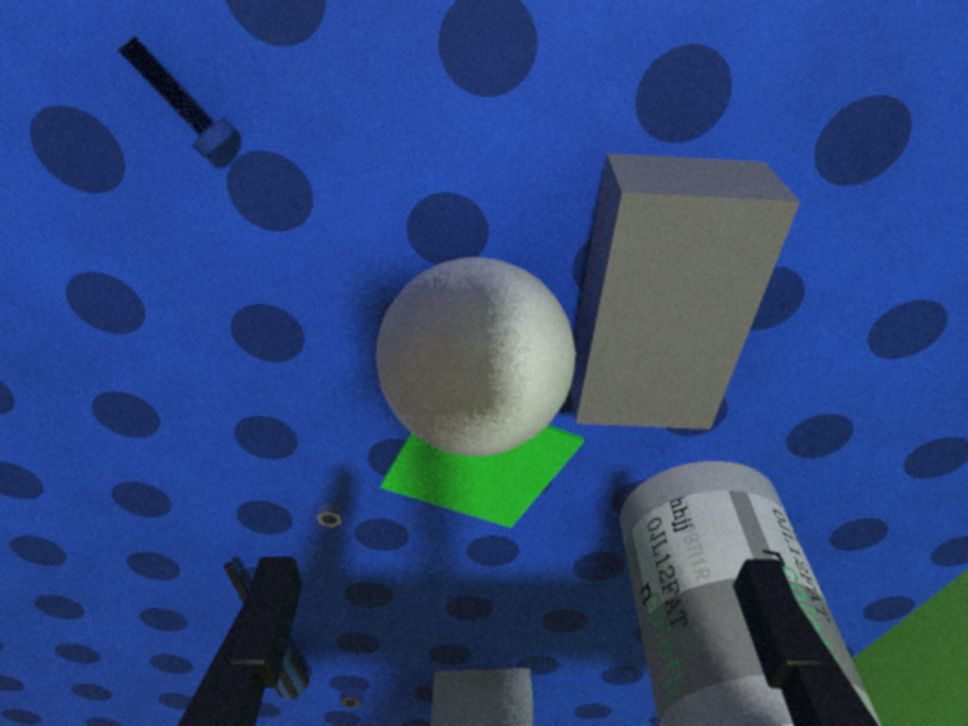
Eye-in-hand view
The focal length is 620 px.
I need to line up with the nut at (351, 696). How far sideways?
Left: 8.8 cm
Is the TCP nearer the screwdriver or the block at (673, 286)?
The block
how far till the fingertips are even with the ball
4.1 cm
